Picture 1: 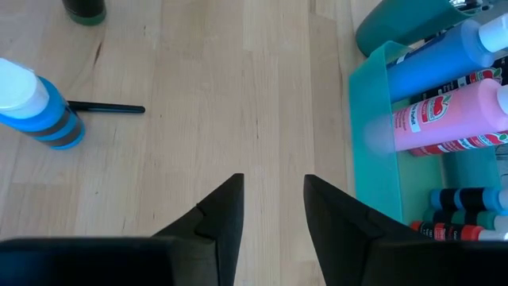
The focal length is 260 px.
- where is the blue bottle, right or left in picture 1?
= right
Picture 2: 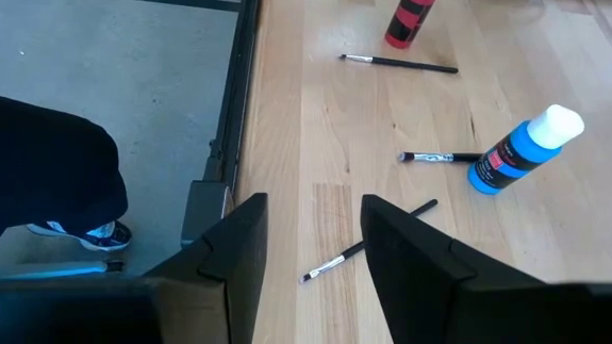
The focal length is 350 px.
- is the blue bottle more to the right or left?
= right
